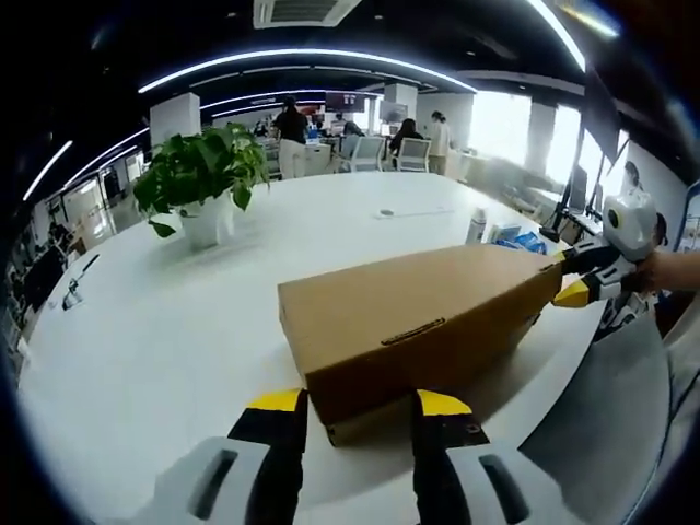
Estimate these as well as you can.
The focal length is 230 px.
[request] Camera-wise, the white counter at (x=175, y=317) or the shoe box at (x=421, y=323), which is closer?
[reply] The shoe box.
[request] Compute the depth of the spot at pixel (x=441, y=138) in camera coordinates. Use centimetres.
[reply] 281.9 cm.
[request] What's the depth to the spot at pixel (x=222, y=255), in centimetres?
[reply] 44.8 cm.
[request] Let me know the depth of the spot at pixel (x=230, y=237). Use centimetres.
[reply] 51.1 cm.
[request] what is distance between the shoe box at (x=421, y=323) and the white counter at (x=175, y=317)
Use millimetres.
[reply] 392 mm.
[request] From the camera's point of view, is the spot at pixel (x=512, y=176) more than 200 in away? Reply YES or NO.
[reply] NO.
